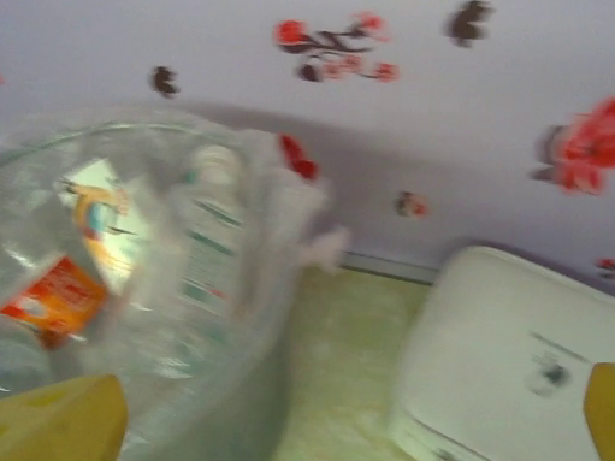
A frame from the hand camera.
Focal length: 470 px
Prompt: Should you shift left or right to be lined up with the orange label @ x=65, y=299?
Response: Left

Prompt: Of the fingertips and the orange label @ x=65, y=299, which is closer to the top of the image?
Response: The orange label @ x=65, y=299

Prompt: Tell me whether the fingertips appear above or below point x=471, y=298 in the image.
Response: Below

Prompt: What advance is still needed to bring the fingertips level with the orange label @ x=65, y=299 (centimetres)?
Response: 18 centimeters

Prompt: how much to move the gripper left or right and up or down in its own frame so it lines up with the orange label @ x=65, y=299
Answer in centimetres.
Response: 18 centimeters left, then 10 centimeters down

